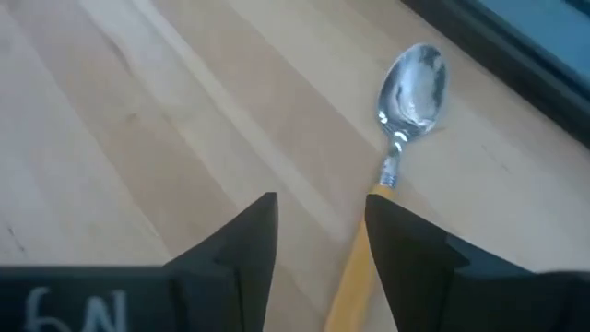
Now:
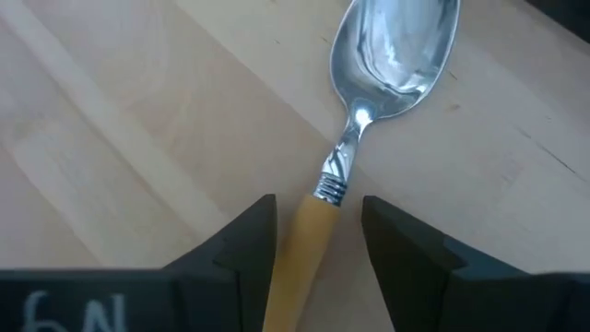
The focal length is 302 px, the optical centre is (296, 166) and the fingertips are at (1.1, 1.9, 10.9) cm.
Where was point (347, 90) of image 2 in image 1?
[389, 123]
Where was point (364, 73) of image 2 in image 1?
[399, 113]
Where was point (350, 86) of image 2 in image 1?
[391, 120]
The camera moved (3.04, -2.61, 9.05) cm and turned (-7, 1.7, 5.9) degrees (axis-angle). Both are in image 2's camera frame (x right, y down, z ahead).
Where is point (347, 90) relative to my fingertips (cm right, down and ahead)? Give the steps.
In image 1: (389, 123)
Lens distortion: small, but there's too little parallax to triangulate reliably
Depth by eye ≈ 10.7 cm
Right of the camera = (x - centre x) * depth / focal length = (347 - 296) * 10.7 / 302 = 1.8 cm
Down from the camera = (y - centre y) * depth / focal length = (90 - 166) * 10.7 / 302 = -2.7 cm
Offset = (right, down, depth) - fingertips = (1.8, -2.7, 10.7) - (1.1, 1.9, 10.9) = (0.7, -4.6, -0.2) cm
Between the fingers? no
